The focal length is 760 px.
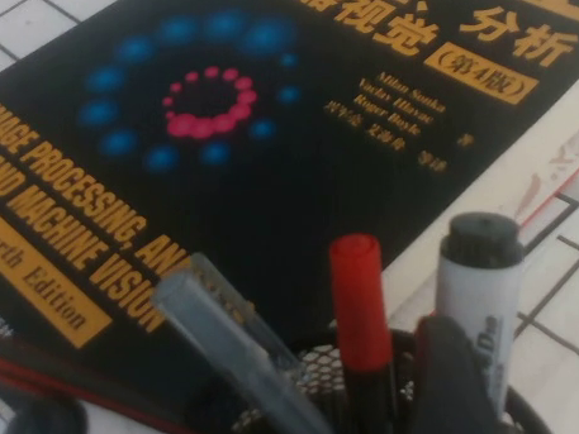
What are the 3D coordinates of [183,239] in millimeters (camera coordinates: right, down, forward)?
(-35, 7, 250)

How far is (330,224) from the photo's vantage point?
247 mm

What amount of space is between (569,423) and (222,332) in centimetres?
15.2

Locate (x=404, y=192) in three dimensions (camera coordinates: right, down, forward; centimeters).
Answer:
(3.8, -0.8, 25.1)

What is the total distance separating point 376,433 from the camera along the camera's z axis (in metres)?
0.15

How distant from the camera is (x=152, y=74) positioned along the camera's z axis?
304mm

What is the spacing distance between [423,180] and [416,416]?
6.98 inches

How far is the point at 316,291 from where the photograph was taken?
231 mm

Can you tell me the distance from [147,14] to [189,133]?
0.253ft

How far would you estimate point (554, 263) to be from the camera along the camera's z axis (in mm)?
295

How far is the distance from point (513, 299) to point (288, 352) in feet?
0.17

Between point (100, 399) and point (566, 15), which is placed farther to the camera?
point (566, 15)

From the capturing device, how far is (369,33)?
0.30 m

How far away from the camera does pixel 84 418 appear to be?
0.13m

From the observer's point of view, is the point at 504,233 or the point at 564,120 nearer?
the point at 504,233

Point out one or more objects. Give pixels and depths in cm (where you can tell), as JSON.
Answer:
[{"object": "clear grey pen", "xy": [248, 367]}, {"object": "black cap", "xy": [483, 242], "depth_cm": 13.8}, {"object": "red-capped pen", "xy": [359, 304], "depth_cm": 13.6}]

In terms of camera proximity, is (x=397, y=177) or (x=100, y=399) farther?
(x=397, y=177)

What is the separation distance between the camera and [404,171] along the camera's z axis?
10.13 inches
